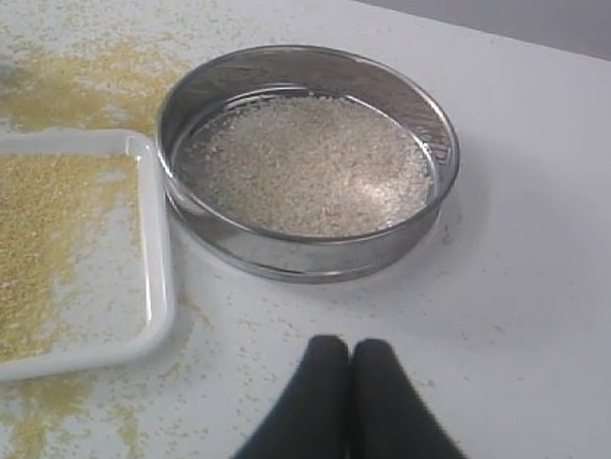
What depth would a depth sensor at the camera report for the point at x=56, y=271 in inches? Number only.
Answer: 17.8
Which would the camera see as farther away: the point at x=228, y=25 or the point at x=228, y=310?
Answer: point at x=228, y=25
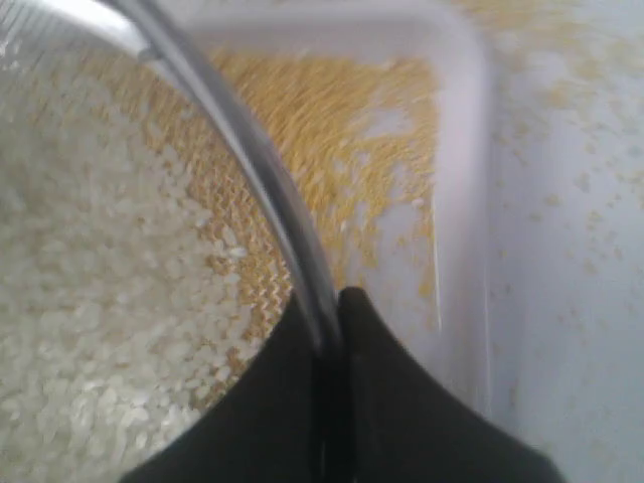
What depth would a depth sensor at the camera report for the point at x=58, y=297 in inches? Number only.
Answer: 5.2
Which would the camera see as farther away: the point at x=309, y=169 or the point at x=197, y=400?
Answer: point at x=309, y=169
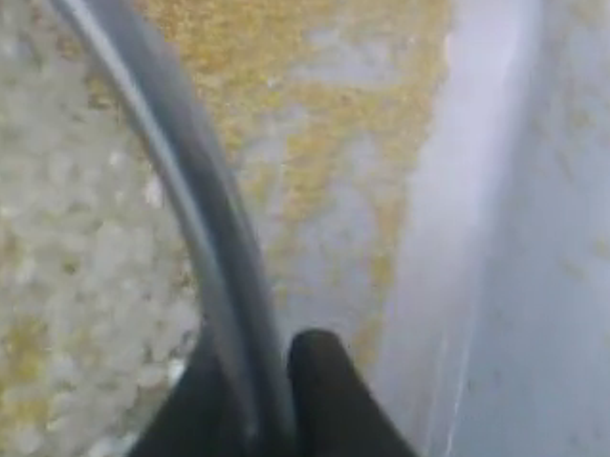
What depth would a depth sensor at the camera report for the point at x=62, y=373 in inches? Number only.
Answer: 5.6
